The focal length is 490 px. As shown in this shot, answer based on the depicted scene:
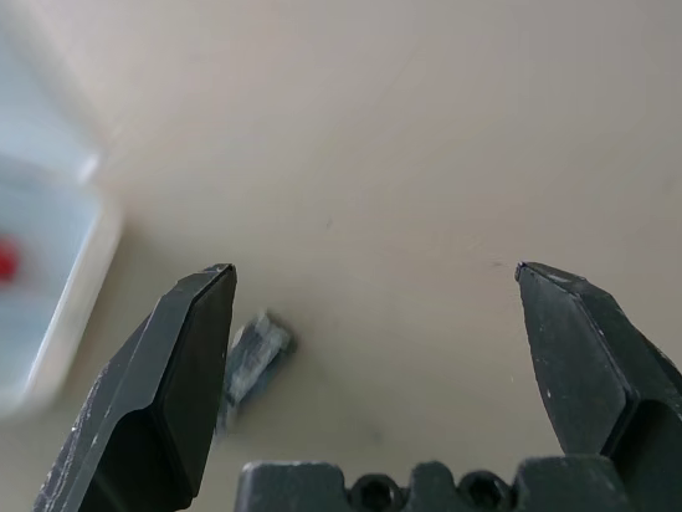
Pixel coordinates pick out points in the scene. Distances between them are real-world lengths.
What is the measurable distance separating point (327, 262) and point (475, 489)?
0.404 ft

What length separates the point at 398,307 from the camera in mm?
173

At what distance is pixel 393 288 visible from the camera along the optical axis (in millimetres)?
175

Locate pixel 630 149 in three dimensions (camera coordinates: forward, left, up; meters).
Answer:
(0.179, -0.107, 0.039)

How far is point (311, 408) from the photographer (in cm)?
16.9

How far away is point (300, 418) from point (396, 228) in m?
0.076

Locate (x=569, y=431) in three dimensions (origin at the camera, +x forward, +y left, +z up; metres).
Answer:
(0.095, -0.044, -0.034)

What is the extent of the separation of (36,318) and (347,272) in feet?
0.390

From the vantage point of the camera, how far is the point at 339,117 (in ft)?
0.642

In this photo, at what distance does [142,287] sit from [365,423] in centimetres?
9.8

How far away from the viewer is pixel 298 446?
16.7 cm

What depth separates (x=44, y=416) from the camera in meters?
0.176

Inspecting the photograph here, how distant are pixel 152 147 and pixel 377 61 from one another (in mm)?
99

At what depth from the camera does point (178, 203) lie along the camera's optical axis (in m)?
0.195

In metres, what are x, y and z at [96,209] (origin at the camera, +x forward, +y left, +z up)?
(0.192, 0.097, 0.018)

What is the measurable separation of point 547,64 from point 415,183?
0.235 feet

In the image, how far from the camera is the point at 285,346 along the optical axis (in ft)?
0.573

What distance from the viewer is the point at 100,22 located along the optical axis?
216 mm
